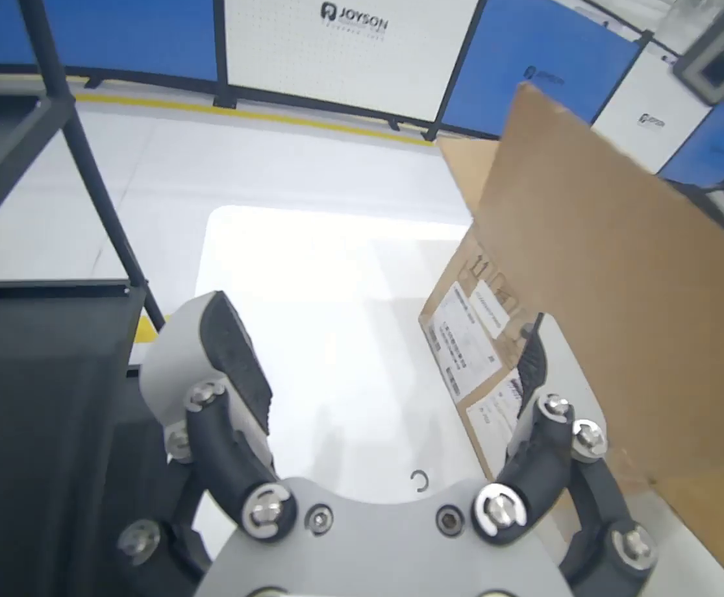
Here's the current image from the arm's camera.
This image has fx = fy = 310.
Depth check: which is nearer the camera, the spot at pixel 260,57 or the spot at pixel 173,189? the spot at pixel 173,189
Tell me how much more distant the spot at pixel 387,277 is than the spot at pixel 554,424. 0.37 m
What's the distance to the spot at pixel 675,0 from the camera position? 1.89 m
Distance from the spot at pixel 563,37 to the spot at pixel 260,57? 2.05 m
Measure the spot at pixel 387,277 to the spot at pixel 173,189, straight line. 1.41 m
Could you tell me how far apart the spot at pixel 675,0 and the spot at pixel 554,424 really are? 3.81 m
